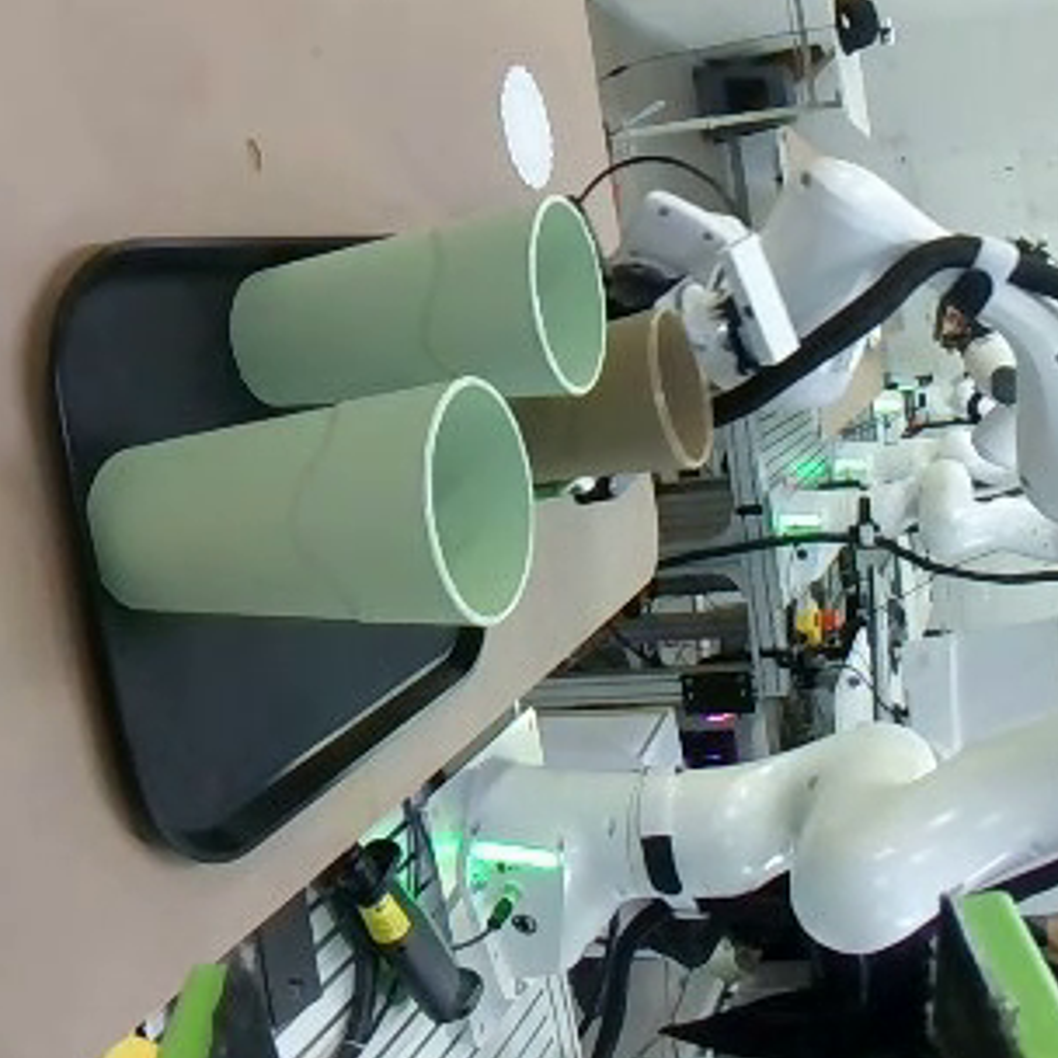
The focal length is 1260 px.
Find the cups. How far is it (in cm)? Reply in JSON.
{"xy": [388, 308], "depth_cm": 53.2}
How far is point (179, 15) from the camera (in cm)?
55.2
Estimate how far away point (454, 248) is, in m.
0.53
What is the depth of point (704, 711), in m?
2.83
